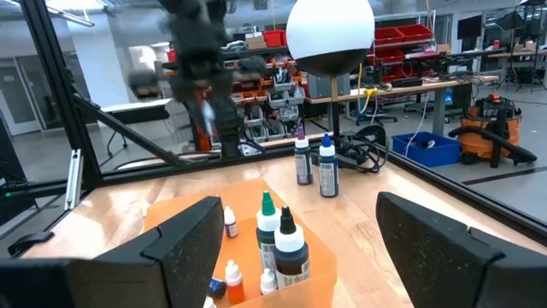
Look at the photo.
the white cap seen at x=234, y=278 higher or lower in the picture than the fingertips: lower
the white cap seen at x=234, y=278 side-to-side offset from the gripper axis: left 5.4 cm
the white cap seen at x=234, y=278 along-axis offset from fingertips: 13.9 cm
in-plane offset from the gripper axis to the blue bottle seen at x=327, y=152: right 8.3 cm, down 11.3 cm
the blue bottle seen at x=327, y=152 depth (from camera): 49.1 cm
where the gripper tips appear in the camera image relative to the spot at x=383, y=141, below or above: below
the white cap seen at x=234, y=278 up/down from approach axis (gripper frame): down 17.5 cm
